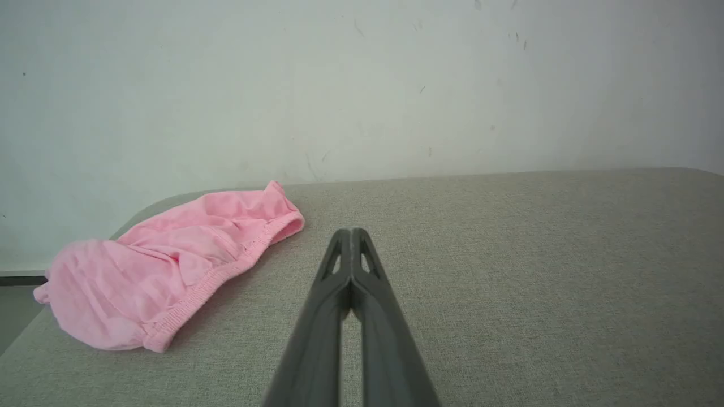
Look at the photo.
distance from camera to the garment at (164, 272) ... 28.0 cm
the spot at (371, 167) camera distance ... 62.2 cm
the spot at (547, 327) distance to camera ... 22.7 cm
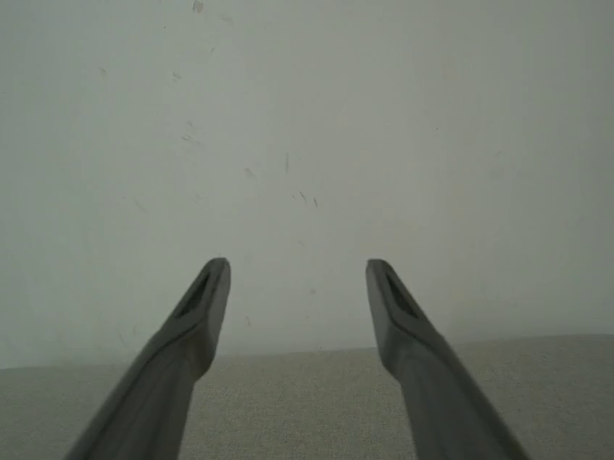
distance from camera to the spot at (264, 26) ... 49.0 cm
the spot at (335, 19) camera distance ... 47.6 cm
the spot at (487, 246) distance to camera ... 53.7 cm
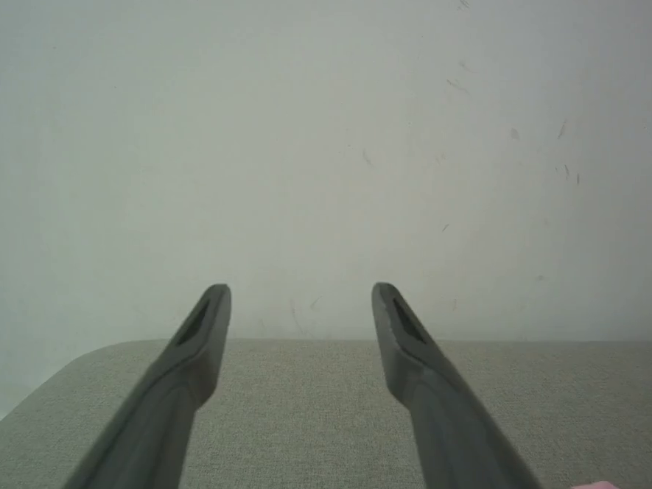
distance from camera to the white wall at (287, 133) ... 51.9 cm
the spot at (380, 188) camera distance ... 53.6 cm
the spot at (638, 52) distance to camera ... 45.9 cm
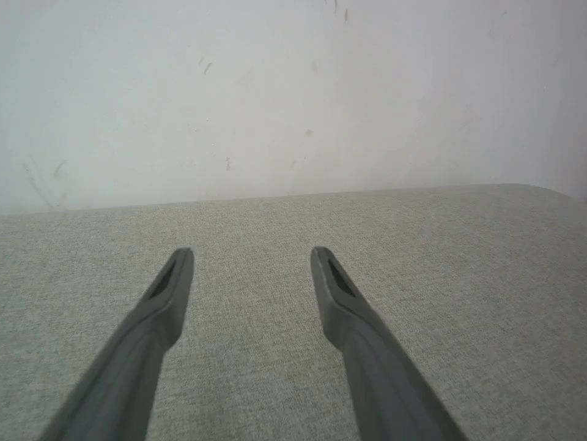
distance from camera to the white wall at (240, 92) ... 39.4 cm
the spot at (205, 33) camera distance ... 34.1 cm
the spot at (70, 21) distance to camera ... 28.6 cm
